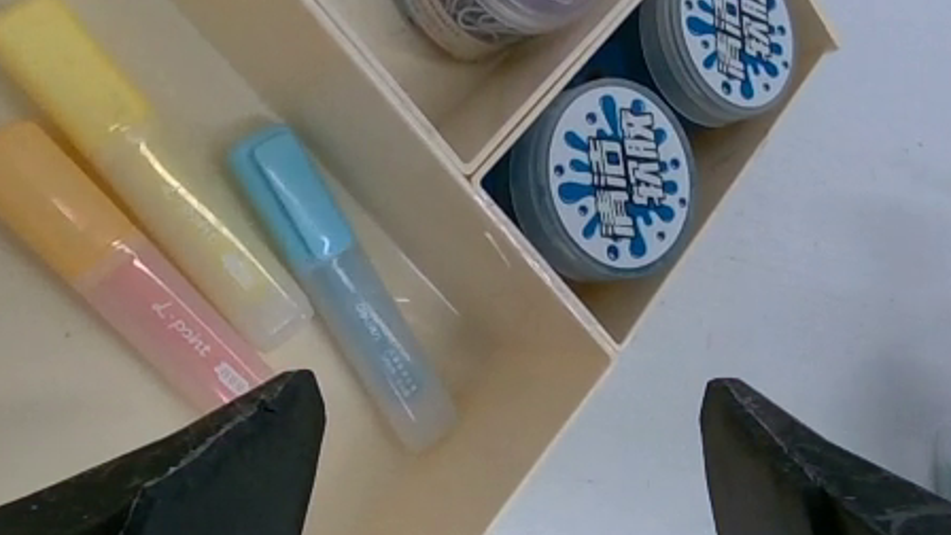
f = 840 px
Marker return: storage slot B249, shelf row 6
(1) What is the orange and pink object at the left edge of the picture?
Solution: A capped marker pen
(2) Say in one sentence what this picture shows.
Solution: It shows colourful markers and round tubs sorted into beige trays on a white surface, with dark gripper fingers at the bottom.
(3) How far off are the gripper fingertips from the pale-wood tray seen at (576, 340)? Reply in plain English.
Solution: 0.117 m, roughly.
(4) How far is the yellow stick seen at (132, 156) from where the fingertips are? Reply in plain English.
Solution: The yellow stick seen at (132, 156) is 0.151 m away.
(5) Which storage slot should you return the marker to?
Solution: The marker should go back to storage slot B249.
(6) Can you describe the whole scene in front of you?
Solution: You are looking down at beige trays with compartments on a white surface. The large compartment on the left holds three colourful capped markers, and the compartments toward the upper right hold round containers, two of them with blue splash designs on their lids. Your two dark gripper fingers reach in from the bottom of the view.
